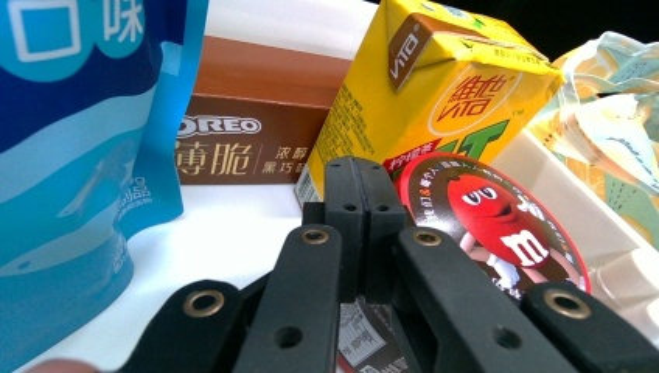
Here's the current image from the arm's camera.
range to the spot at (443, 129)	119 mm
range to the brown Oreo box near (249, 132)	148 mm
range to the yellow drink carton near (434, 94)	102 mm
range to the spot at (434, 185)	95 mm
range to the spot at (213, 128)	140 mm
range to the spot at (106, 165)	78 mm
